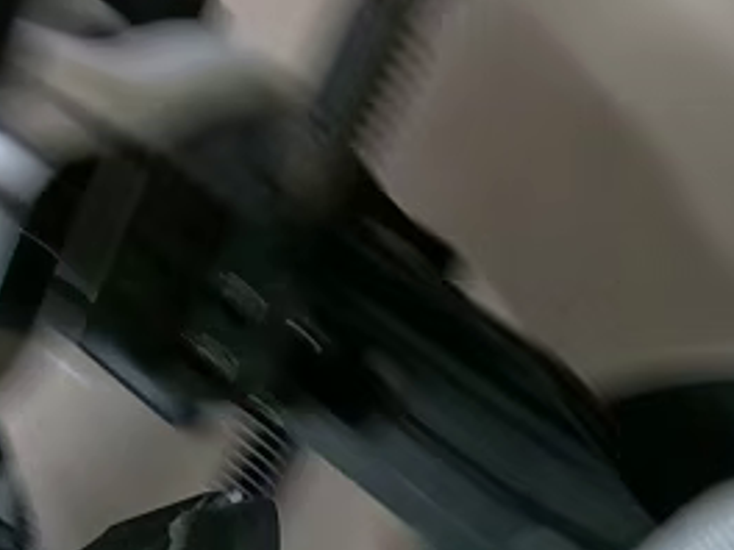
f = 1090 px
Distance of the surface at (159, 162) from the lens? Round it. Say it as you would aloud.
Fourteen centimetres
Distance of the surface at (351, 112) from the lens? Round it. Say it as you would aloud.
Fifteen centimetres
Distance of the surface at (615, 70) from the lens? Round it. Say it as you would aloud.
Twenty-three centimetres
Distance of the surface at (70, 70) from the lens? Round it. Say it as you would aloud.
Fourteen centimetres
